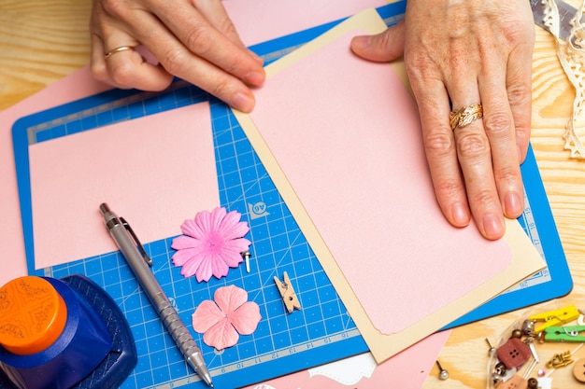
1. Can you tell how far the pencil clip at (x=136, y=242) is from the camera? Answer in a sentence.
The camera is separated from the pencil clip at (x=136, y=242) by 24.9 in.
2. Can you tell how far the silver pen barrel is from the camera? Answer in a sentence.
The camera is separated from the silver pen barrel by 23.9 in.
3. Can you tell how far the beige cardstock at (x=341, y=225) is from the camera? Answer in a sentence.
The camera is separated from the beige cardstock at (x=341, y=225) by 24.0 in.
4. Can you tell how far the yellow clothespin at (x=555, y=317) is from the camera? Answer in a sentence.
The camera is separated from the yellow clothespin at (x=555, y=317) by 22.4 in.
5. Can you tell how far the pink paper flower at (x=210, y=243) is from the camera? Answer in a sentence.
The camera is separated from the pink paper flower at (x=210, y=243) by 24.7 in.
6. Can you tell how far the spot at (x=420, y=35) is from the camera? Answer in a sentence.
The camera is separated from the spot at (x=420, y=35) by 24.5 in.
